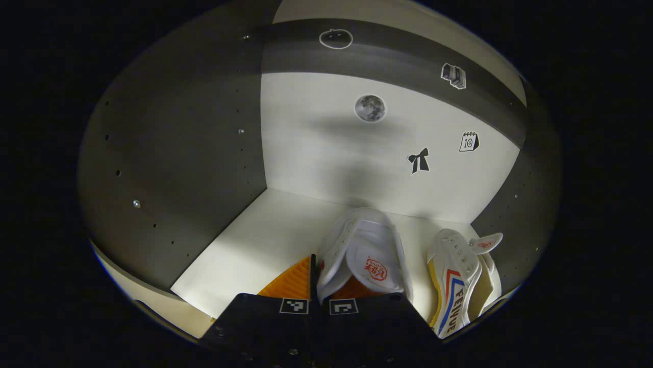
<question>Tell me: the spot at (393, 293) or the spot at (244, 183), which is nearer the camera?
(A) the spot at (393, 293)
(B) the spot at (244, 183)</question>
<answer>A</answer>
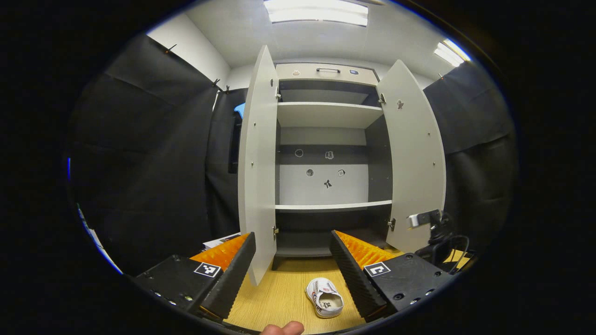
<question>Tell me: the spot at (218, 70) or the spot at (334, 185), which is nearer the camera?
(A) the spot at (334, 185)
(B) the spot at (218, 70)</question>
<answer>A</answer>
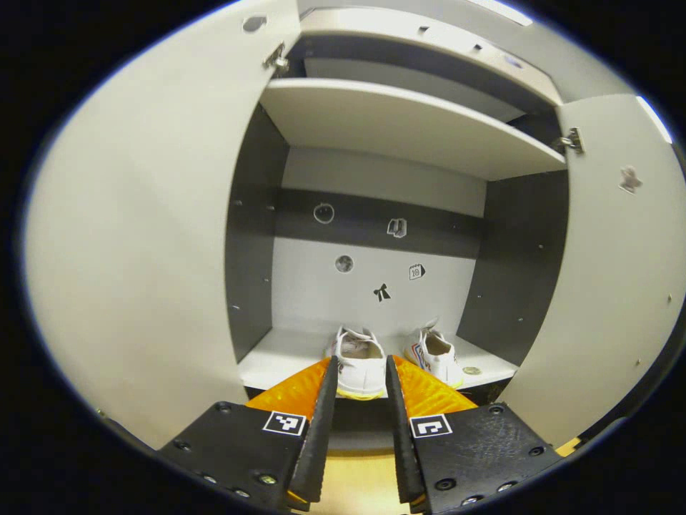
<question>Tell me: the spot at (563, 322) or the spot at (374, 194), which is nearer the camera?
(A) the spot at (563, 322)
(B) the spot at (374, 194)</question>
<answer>A</answer>
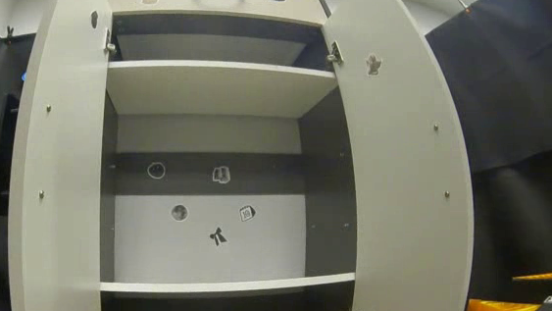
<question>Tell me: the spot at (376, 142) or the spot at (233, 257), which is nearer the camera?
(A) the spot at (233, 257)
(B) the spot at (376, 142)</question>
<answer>B</answer>
